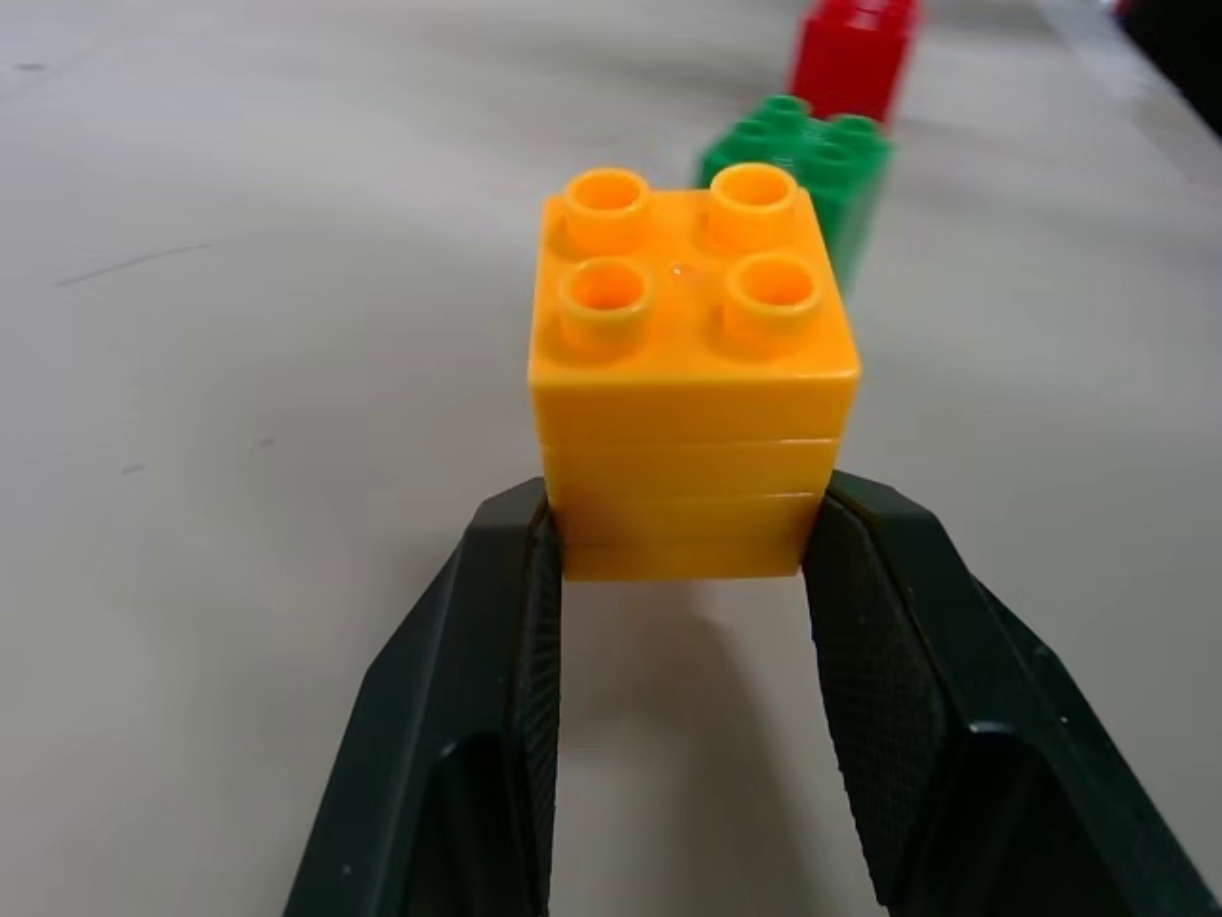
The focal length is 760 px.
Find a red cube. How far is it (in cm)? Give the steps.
Position in the image: (854, 39)
Edges: (801, 43), (901, 67)
Span in the image = sqrt((901 - 801)**2 + (67 - 43)**2) = 103 px
Actual span ~ 2.8 cm
Distance from the camera = focal length * actual span / span in the image = 760 * 2.8 / 103 = 20.7 cm
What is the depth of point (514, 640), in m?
0.066
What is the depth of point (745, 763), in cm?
9.1
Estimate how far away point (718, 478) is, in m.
0.084
